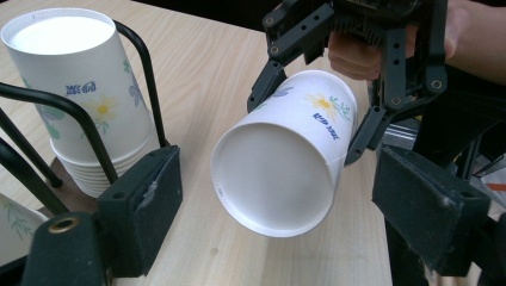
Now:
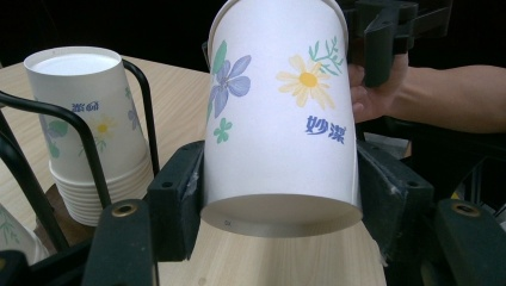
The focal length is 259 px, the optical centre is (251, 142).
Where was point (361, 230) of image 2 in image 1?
[367, 199]
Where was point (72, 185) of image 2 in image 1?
[77, 165]
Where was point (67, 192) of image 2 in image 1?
[73, 171]
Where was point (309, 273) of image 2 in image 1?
[316, 242]
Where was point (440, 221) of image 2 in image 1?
on the gripper
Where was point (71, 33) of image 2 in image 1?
out of view
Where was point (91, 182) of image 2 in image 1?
[96, 163]
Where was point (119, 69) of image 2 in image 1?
[115, 41]
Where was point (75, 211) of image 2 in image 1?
[84, 186]
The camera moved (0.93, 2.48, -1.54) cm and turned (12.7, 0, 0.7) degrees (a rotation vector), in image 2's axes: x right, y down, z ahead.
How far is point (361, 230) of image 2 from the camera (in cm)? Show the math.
Match in image 1: (367, 199)
Lens distortion: small
Without the rotation = (367, 199) rotated by (-12.7, 0, -0.7) degrees = (377, 262)
Shift in y = 262 - 230 = 32 px
Pixels from centre = 262 - 142 = 120 px
Depth = (focal length · move down - pixels from centre · move ahead) / shift = (259 · 2.48 - 120 · (-1.54)) / 32 = (642.32 - (-184.8)) / 32 = 827.12 / 32 = 25.8 cm
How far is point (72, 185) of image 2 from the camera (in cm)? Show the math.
Match in image 1: (77, 165)
Lens distortion: small
Without the rotation = (77, 165) rotated by (-12.7, 0, -0.7) degrees = (69, 227)
Shift in y = 227 - 185 = 42 px
Pixels from centre = 227 - 142 = 85 px
Depth = (focal length · move down - pixels from centre · move ahead) / shift = (259 · 2.48 - 85 · (-1.54)) / 42 = (642.32 - (-130.9)) / 42 = 773.22 / 42 = 18.4 cm
